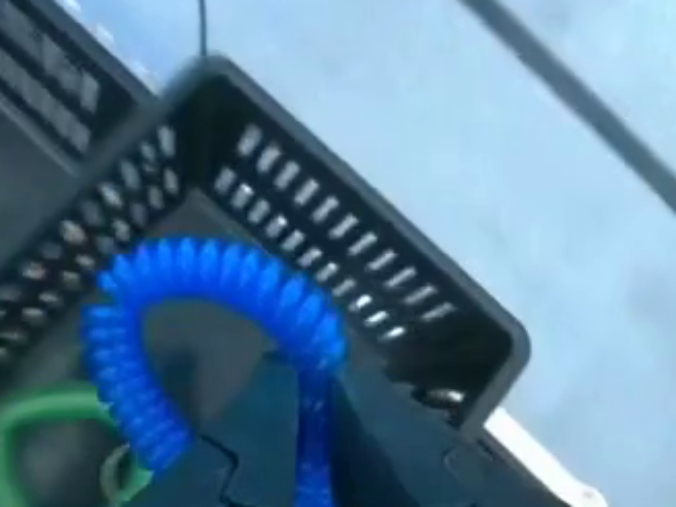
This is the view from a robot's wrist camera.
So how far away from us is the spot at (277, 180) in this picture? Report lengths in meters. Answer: 0.184 meters
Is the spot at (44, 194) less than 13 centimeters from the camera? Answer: no
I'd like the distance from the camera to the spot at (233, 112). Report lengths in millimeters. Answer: 173 millimeters
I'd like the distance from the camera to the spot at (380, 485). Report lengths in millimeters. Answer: 73 millimeters
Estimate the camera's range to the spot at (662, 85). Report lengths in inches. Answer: 30.6 inches
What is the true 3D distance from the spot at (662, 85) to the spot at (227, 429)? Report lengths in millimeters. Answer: 817 millimeters
